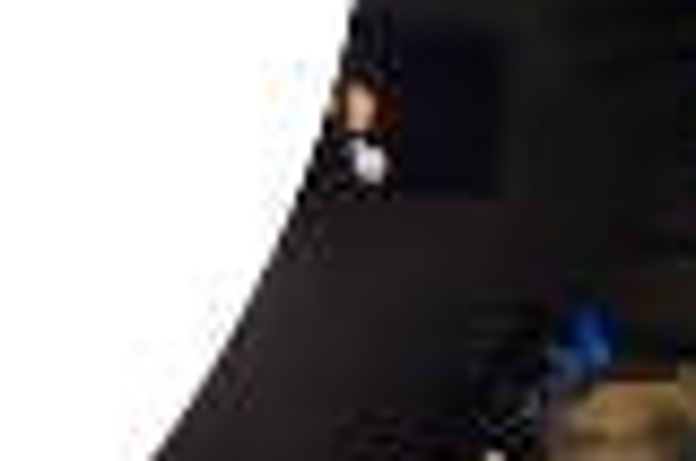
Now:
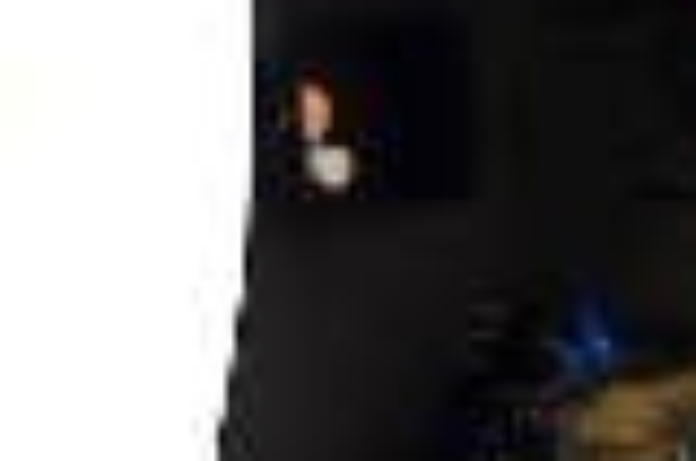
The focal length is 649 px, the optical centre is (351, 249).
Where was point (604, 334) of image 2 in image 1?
[601, 339]
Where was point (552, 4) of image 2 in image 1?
[580, 52]
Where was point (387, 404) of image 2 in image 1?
[386, 411]
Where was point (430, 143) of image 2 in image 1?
[459, 148]
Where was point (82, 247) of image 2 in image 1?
[237, 14]
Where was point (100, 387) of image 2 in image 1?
[229, 111]
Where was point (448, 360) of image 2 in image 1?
[452, 360]
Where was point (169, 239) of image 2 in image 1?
[293, 26]
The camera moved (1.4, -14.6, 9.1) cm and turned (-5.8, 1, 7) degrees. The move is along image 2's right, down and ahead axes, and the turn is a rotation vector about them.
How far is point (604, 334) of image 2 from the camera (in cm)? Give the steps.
Same point in image 1: (601, 339)
Lens distortion: too large to triangulate
Estimated depth ≈ 101.3 cm
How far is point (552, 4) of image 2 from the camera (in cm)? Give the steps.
Same point in image 1: (580, 52)
Lens distortion: too large to triangulate
Estimated depth ≈ 133.4 cm
